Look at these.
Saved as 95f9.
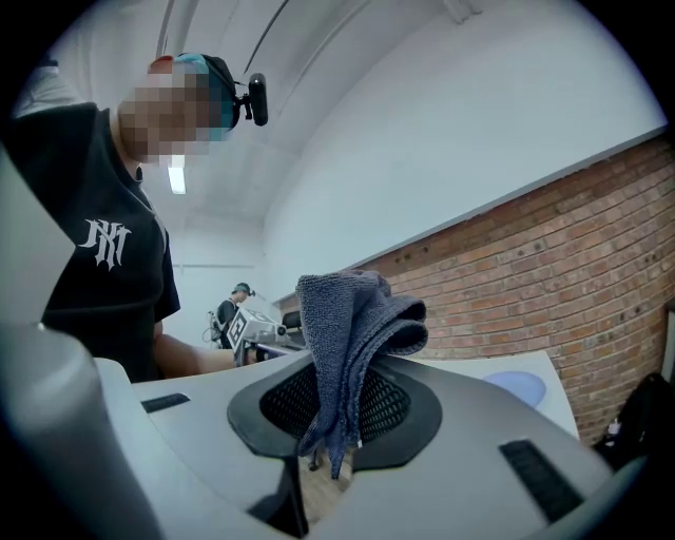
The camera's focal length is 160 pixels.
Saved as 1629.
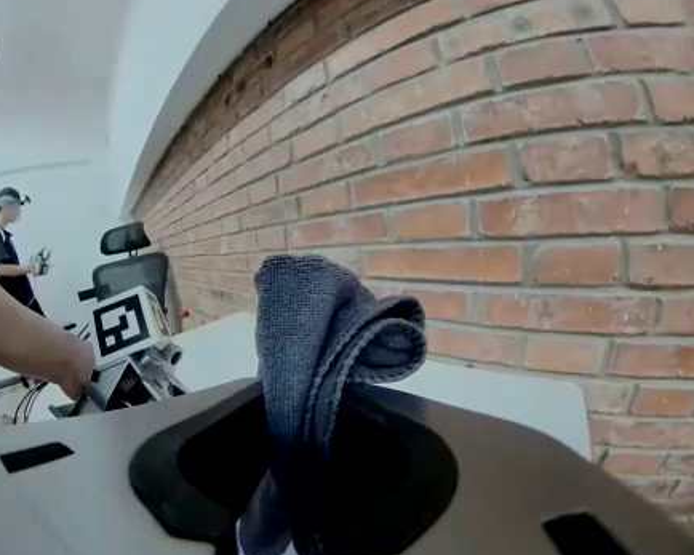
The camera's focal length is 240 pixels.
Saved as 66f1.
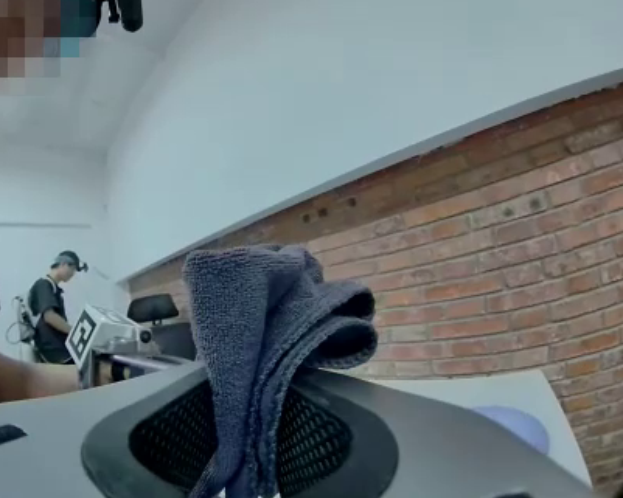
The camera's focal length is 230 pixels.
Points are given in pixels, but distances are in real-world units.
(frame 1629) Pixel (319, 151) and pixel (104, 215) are two hundred sixty-six centimetres apart.
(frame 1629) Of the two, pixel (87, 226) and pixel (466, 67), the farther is pixel (87, 226).
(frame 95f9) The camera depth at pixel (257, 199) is two hundred thirty-six centimetres.
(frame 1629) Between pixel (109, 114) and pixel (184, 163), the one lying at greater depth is pixel (109, 114).
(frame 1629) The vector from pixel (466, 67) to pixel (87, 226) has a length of two hundred ninety-seven centimetres.
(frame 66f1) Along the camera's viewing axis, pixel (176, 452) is six centimetres out.
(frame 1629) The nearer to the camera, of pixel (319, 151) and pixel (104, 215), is pixel (319, 151).
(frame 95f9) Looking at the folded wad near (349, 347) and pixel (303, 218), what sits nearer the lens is the folded wad near (349, 347).
